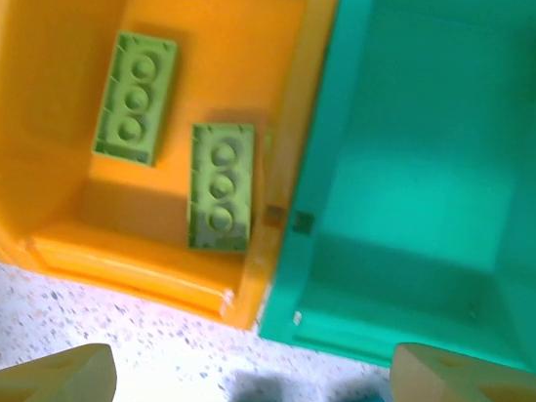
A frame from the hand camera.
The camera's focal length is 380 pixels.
Prompt: Does a 6 centimetres opening suffice to grasp the light green lego at (135, 100) across its width?
Response: yes

Prompt: The light green lego at (135, 100) length?
Response: 6.3 centimetres

Prompt: How far is the light green lego at (135, 100) from me, looking through this camera?
Response: 19.6 centimetres

